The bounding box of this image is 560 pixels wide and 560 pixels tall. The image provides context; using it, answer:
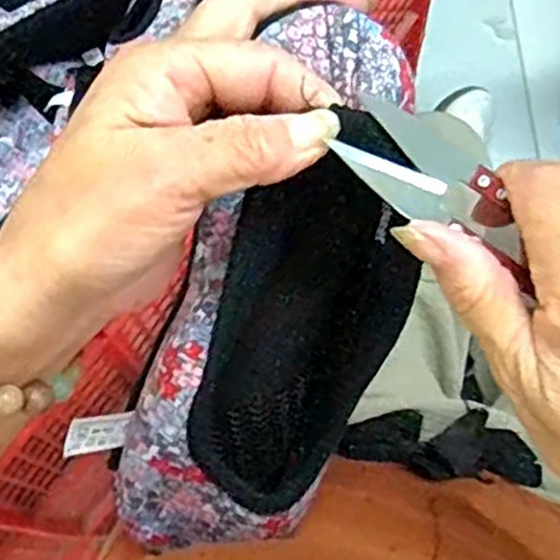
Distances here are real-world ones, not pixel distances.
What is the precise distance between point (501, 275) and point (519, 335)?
1.8 cm

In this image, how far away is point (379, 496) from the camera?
0.395m

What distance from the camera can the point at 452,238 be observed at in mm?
219

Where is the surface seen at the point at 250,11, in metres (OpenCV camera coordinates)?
(-0.009, -0.087, 0.243)

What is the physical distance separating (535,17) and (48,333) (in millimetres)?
1134

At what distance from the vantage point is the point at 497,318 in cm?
22.0

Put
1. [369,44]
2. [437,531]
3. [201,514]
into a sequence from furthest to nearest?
[437,531] > [201,514] > [369,44]

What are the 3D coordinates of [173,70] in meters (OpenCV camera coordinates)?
(-0.030, -0.060, 0.215)

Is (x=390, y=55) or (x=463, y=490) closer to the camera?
(x=390, y=55)

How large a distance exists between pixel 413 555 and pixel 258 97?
0.727ft

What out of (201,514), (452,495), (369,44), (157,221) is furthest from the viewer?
(452,495)

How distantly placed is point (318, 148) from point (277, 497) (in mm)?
161

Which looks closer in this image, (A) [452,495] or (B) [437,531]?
(B) [437,531]

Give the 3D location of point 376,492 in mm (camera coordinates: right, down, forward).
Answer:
(50, 110, 398)

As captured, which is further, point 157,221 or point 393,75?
point 393,75

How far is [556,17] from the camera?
1.162 meters

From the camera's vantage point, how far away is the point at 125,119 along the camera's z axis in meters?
0.208

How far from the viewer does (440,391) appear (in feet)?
1.609

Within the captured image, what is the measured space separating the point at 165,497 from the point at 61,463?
290 mm

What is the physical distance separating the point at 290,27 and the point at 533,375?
13.0 centimetres

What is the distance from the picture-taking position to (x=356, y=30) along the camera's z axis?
238 mm

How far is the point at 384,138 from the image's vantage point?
229mm

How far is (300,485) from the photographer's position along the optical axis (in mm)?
319
